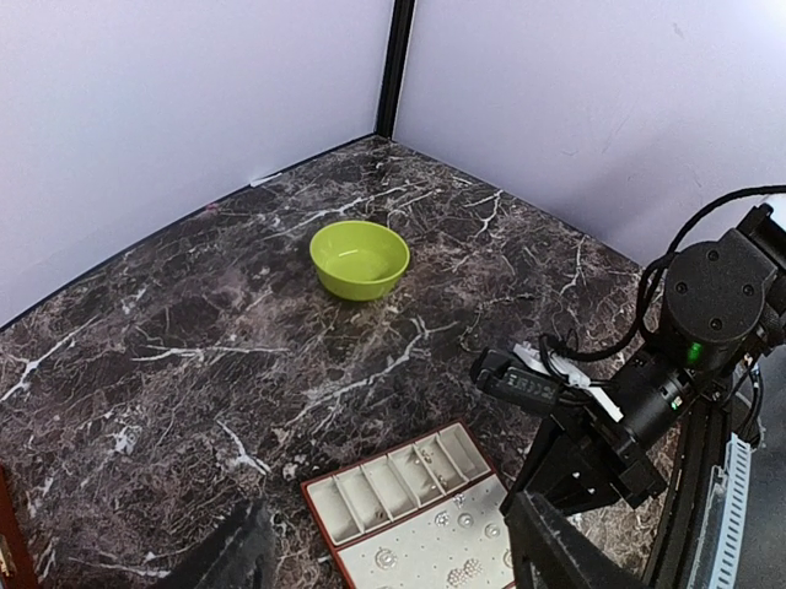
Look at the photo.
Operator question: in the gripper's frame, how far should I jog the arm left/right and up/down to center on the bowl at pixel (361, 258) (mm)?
To line the gripper up with the bowl at pixel (361, 258) in its own frame, it should move 31 mm to the left and 82 mm down.

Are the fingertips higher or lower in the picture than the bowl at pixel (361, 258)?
The fingertips are lower in the picture.

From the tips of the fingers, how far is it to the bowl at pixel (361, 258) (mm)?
The fingertips are 444 mm from the bowl at pixel (361, 258).

